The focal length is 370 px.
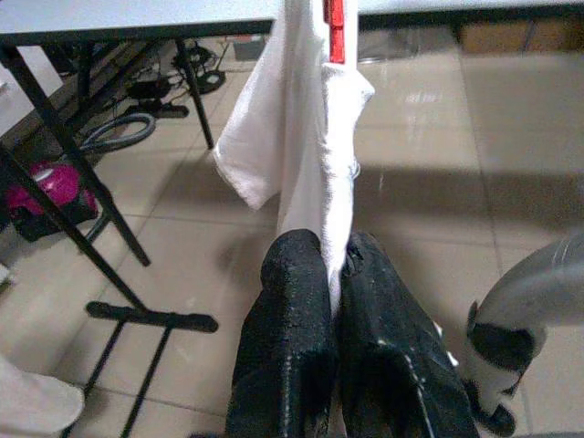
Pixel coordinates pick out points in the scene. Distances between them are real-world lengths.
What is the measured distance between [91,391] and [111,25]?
31.80 inches

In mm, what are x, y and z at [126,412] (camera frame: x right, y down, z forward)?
(-387, 443, 842)

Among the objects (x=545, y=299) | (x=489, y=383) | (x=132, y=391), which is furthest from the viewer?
(x=132, y=391)

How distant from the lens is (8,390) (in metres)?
0.511

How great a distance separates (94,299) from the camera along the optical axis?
1.073 m

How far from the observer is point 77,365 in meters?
0.935

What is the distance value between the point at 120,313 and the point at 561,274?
3.201 feet

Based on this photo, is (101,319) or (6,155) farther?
(101,319)

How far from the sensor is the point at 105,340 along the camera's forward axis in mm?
972

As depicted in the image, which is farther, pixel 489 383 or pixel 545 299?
pixel 489 383

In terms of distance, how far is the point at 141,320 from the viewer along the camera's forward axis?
3.211 ft

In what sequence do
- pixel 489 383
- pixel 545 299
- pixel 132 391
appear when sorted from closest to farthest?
pixel 545 299 < pixel 489 383 < pixel 132 391

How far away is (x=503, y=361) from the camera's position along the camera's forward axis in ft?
1.814

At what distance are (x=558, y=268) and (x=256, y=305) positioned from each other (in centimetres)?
48.6

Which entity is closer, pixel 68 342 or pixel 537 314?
pixel 537 314

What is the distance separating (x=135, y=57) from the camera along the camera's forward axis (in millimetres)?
1013

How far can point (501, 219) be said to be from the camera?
3.602 ft

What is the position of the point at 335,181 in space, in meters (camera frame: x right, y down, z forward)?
(0.009, -0.008, 0.082)

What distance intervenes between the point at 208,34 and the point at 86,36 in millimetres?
198

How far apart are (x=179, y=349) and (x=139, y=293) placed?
23.7cm

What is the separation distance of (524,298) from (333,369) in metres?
0.523

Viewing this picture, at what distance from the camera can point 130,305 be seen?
3.428 feet

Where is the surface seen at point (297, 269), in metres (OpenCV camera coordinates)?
(0.000, 0.010, 0.070)
